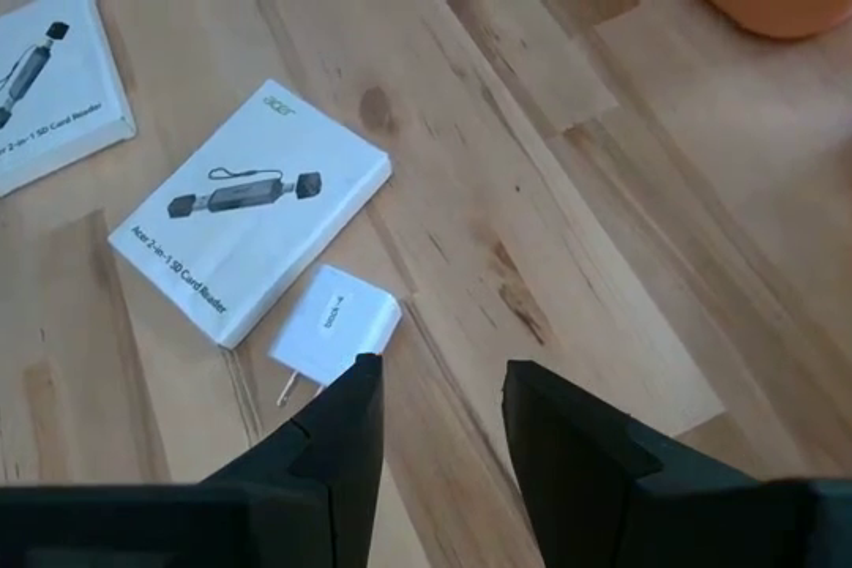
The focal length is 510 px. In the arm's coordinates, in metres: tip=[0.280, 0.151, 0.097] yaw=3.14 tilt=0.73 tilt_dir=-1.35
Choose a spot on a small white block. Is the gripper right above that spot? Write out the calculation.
Small white block: at (336, 322)
Spot straight below the gripper: (479, 421)
Gap right in the picture ≈ -0.053 m
Gap up in the picture ≈ 0.037 m
Picture right, in the arm's axes = (cos(yaw), sin(yaw)) = (cos(3.14), sin(3.14)) = (-1.000, 0.002)
Picture up, in the arm's axes = (-sin(yaw), cos(yaw)) = (-0.002, -1.000)
Move = gap right * picture right + gap up * picture up = -0.053 * (-1.000, 0.002) + 0.037 * (-0.002, -1.000) = (0.053, -0.037) m
Target = tip + move = (0.280, 0.151) + (0.053, -0.037) = (0.333, 0.114) m
Distance to move = sqrt(0.053^2 + (-0.037)^2) = 0.065 m
Lined up (within 0.02 m)? 0.065 >= 0.02, so no
